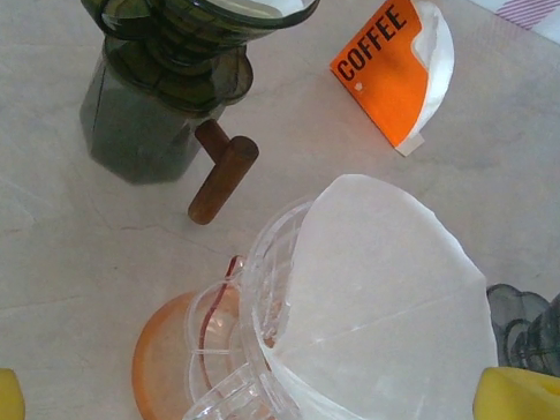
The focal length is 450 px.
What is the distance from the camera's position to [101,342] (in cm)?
27.1

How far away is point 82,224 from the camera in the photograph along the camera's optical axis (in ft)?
0.970

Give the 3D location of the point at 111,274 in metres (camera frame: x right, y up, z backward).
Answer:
(-0.112, -0.042, -0.291)

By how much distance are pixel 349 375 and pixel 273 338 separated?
76 mm

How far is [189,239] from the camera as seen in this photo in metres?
0.330

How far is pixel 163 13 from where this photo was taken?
8.51 inches

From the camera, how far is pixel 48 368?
250 mm

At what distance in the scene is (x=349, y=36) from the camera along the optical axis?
54.3 centimetres

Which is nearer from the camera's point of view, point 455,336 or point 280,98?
point 455,336

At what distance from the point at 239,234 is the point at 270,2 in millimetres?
190

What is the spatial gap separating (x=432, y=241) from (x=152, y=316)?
18.8cm

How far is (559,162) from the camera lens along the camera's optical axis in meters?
0.664

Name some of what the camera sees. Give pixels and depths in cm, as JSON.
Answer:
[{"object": "white filter", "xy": [390, 337], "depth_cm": 19.6}, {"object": "coffee filters", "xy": [432, 54], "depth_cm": 42.7}, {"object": "brown handle", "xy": [221, 180], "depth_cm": 28.4}]

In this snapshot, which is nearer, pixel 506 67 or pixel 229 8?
pixel 229 8

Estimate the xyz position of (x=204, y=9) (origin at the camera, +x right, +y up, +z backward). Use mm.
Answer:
(-33, 86, -194)

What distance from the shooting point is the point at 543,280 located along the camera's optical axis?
1.722ft

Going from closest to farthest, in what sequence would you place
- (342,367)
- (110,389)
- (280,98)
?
(342,367) → (110,389) → (280,98)

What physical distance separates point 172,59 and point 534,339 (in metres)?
0.259
